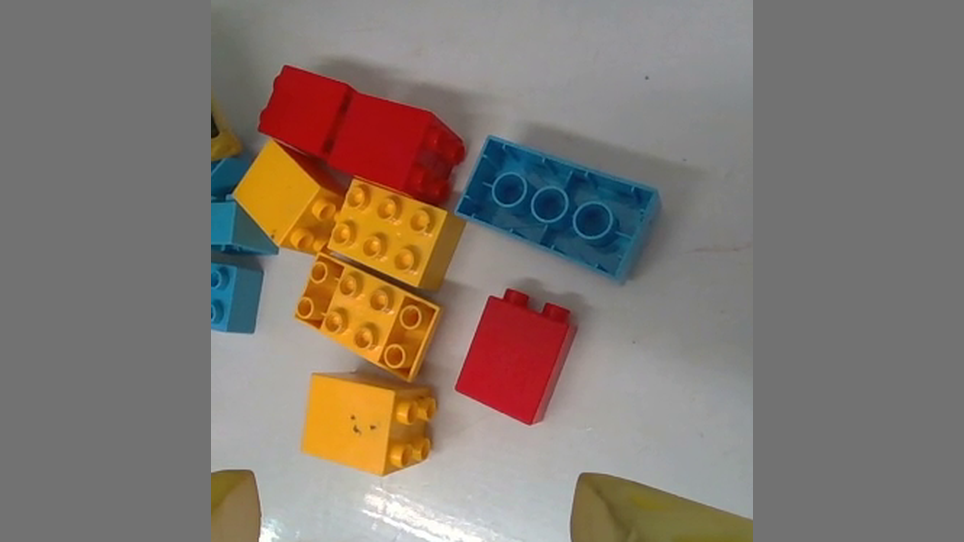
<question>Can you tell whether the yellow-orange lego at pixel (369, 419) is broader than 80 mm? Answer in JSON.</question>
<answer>{"answer": false}</answer>
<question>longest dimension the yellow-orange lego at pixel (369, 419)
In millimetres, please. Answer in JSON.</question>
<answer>{"answer_mm": 50}</answer>
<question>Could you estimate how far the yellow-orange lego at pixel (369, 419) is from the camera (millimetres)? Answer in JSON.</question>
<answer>{"answer_mm": 210}</answer>
